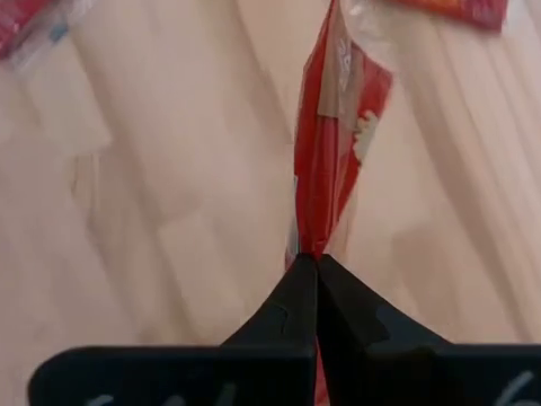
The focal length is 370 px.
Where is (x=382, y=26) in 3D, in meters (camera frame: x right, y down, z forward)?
(0.103, -0.162, 0.328)

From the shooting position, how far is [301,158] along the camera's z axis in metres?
0.118

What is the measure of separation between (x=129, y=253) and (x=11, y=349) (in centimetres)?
11.9

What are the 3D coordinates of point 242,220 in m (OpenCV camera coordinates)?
(-0.023, 0.015, 0.316)

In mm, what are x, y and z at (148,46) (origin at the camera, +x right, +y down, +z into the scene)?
(-104, -133, 312)

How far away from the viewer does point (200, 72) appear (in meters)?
0.315

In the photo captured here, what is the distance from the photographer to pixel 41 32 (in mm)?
302

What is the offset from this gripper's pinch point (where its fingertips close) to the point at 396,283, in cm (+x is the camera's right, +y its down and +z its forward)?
(10.0, 5.4, 21.7)

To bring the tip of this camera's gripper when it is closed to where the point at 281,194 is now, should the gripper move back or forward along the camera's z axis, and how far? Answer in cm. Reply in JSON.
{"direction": "forward", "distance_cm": 21.1}

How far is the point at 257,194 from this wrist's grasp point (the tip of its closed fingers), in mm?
212

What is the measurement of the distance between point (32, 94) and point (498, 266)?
0.443m

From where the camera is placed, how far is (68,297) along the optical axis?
0.991ft

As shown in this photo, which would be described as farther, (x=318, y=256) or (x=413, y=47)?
(x=413, y=47)

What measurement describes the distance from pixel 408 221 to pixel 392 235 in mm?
20

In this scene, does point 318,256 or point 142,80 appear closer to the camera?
point 318,256

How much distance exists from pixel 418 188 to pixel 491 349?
0.321 m

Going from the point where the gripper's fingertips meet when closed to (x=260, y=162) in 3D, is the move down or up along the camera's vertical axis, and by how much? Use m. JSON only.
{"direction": "up", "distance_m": 0.054}

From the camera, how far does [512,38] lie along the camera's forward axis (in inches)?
13.35

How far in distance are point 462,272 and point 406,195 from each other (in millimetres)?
90

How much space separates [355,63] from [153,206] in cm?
23.4

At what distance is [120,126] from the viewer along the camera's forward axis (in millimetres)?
309

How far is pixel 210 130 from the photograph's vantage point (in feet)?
1.033

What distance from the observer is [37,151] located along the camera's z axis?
0.304 metres

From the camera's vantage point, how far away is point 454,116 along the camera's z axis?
0.338 m
